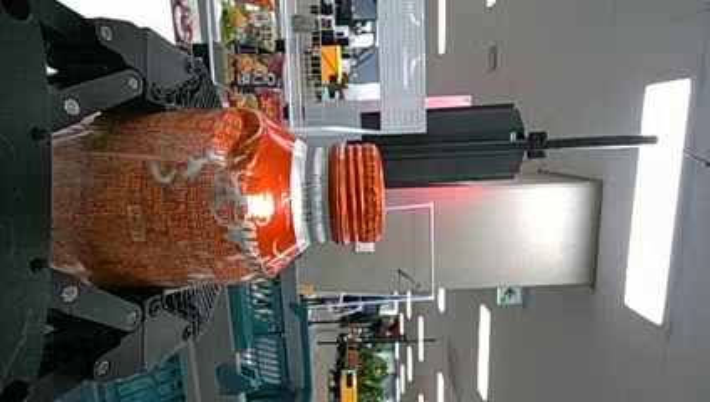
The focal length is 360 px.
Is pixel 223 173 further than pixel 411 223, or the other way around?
pixel 411 223

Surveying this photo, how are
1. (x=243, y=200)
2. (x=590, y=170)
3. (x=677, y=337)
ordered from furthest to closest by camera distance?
(x=590, y=170), (x=677, y=337), (x=243, y=200)

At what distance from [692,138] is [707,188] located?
0.809ft

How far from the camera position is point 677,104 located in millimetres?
1732

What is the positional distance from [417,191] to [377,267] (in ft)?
1.88

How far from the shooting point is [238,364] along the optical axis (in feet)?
1.04

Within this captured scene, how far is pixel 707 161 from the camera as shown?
1.62 meters

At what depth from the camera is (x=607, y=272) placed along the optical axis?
2.33 metres

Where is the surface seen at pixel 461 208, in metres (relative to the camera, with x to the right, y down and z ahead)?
(0.699, 0.059, 2.388)

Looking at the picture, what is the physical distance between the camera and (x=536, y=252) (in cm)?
242.0

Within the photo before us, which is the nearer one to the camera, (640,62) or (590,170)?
(640,62)

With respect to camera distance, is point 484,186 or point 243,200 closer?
point 243,200

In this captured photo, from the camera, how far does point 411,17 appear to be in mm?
1504

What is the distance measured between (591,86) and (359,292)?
214.3 cm

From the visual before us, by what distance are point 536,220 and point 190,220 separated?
2.59 meters

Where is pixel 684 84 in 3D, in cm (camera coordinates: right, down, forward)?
(155.2, -54.3, 169.6)

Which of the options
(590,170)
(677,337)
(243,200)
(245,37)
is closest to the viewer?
(243,200)

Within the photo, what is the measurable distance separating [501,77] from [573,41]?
1.28m

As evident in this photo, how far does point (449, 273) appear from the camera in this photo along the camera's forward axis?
245.9 cm

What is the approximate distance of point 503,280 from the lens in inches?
96.70

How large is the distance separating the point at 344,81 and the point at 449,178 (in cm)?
679.0

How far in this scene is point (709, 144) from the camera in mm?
1624

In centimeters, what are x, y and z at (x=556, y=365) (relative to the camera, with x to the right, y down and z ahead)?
(167.0, 138.0, 297.6)
